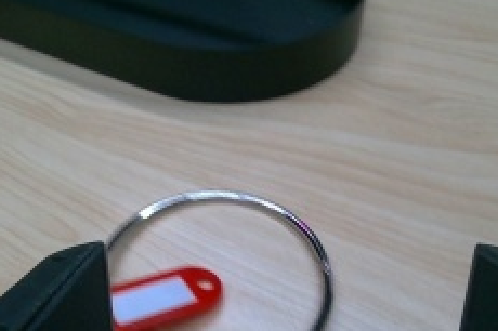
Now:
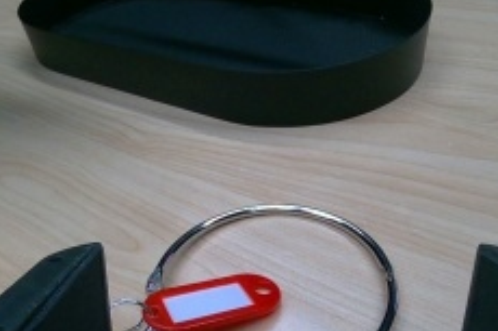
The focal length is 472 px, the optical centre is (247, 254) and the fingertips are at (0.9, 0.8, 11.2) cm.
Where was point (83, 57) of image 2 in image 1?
[1, 15]
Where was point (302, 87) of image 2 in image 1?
[241, 65]
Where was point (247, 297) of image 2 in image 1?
[191, 292]
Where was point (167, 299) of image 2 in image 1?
[114, 296]
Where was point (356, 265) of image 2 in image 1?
[294, 254]
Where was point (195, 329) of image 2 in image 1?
[140, 327]
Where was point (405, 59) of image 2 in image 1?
[345, 35]
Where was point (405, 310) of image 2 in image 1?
[340, 300]
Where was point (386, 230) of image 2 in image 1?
[322, 218]
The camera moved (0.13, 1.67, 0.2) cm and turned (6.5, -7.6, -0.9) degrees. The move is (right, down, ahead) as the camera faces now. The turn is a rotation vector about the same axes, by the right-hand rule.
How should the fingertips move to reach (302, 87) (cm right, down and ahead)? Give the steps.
Match in image 1: (241, 65)
Lens distortion: small
Without the rotation = (241, 65) rotated by (-6.5, 7.6, 0.9) degrees = (305, 124)
Disparity in y = 124 - 87 = 37 px
Pixels from centre = 124 - 254 = -130 px
Depth = (focal length · move down - pixels from centre · move ahead) / disparity = (472 · 1.67 - (-130) · 0.2) / 37 = (788.24 - (-26)) / 37 = 814.24 / 37 = 22.0 cm
Right of the camera = (x - centre x) · depth / focal length = (302 - 247) · 22.0 / 472 = 2.6 cm
Down from the camera = (y - centre y) · depth / focal length = (87 - 254) · 22.0 / 472 = -7.8 cm
From the fingertips = (right, down, depth) - fingertips = (2.6, -7.8, 22.0) - (0.9, 0.8, 11.2) = (1.7, -8.6, 10.8) cm
Would closing now pinch that exact spot? no
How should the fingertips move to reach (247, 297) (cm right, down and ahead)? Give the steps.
Match in image 1: (191, 292)
Lens distortion: small
Without the rotation = (191, 292) rotated by (-6.5, 7.6, 0.9) degrees = (253, 346)
Disparity in y = 346 - 297 = 49 px
Pixels from centre = 346 - 254 = 92 px
Depth = (focal length · move down - pixels from centre · move ahead) / disparity = (472 · 1.67 - 92 · 0.2) / 49 = (788.24 - 18.4) / 49 = 769.84 / 49 = 15.7 cm
Right of the camera = (x - centre x) · depth / focal length = (247 - 247) · 15.7 / 472 = 0.0 cm
Down from the camera = (y - centre y) · depth / focal length = (297 - 254) · 15.7 / 472 = 1.4 cm
From the fingertips = (right, down, depth) - fingertips = (0.0, 1.4, 15.7) - (0.9, 0.8, 11.2) = (-0.9, 0.6, 4.5) cm
Would closing now pinch that exact spot? no
